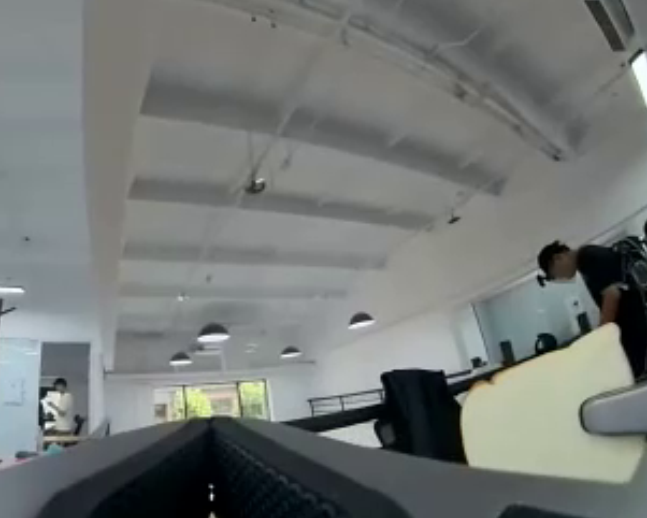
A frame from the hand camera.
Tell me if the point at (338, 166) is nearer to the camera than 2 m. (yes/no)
no

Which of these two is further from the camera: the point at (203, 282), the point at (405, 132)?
point at (203, 282)

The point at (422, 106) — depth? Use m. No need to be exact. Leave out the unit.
3.7

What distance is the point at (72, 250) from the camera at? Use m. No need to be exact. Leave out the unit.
4.2

